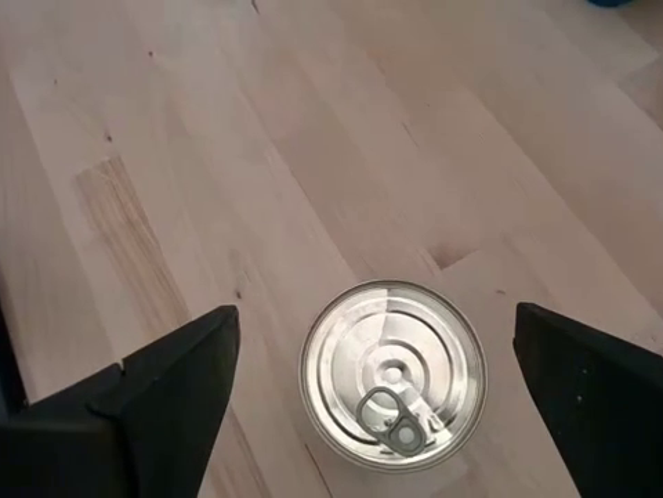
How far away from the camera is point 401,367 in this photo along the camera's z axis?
0.210 m

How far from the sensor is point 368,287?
0.221 m

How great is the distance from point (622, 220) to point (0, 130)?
421 millimetres

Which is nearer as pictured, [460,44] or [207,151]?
[207,151]

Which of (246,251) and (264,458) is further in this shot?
(246,251)

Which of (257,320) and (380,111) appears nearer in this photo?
(257,320)

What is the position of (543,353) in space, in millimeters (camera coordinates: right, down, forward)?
(44, 22, 93)

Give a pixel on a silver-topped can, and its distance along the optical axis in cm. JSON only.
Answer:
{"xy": [392, 372], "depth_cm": 20.9}

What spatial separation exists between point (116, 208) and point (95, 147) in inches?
2.04

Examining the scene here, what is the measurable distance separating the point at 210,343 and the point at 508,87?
30.4 cm

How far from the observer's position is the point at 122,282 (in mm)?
270

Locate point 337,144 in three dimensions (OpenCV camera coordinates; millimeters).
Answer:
(4, -70, 302)

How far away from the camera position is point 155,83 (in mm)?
324

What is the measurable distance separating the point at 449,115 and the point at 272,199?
13.5 centimetres

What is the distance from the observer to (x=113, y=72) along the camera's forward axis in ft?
1.081

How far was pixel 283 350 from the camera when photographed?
25.1 centimetres

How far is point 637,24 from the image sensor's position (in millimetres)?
336

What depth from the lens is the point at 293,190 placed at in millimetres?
289
